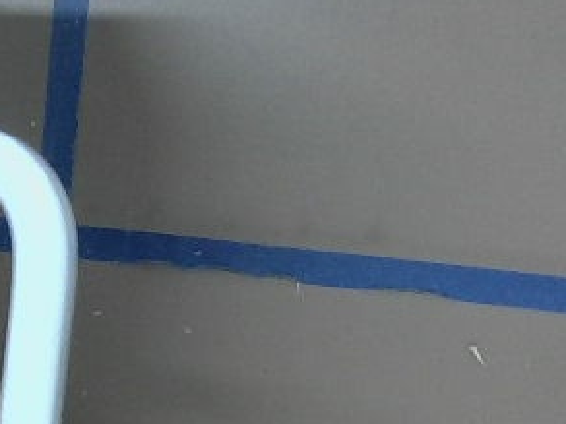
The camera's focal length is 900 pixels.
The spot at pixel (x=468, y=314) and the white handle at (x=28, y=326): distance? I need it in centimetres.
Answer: 15.6cm
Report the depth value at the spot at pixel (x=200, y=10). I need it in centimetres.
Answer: 25.6cm
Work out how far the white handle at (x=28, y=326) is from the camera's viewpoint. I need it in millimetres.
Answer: 127mm
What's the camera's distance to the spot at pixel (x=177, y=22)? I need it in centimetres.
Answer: 25.6cm
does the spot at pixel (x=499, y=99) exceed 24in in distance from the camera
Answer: No
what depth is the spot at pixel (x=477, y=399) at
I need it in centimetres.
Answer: 25.5cm
